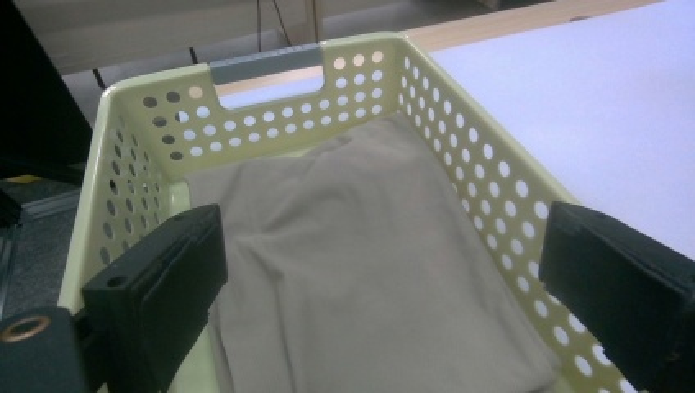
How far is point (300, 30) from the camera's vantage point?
146.9 cm

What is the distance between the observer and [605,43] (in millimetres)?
417

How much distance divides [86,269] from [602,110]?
16.20 inches

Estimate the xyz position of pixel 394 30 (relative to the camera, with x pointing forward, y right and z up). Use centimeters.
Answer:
(184.1, 24.1, 86.5)

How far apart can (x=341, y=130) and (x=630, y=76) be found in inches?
12.49

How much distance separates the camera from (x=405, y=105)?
280 mm

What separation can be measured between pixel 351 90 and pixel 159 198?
16.3cm

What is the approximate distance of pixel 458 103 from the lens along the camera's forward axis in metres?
0.215

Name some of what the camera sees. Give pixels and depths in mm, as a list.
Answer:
- cloth [353,203]: 227 mm
- basket [458,140]: 223 mm
- grey handle strip [263,64]: 247 mm

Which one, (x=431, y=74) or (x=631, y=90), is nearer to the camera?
(x=431, y=74)

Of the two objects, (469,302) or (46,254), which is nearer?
(469,302)

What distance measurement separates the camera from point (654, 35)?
1.402 feet

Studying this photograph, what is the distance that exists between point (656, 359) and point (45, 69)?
1203 mm

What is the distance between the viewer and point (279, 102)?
0.269 m

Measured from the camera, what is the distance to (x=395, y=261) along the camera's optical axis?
211 mm

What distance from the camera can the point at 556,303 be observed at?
0.172 metres

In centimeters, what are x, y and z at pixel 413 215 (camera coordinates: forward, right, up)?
(22.4, 4.1, -1.2)

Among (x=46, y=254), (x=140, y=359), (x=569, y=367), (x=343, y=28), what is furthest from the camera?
(x=343, y=28)
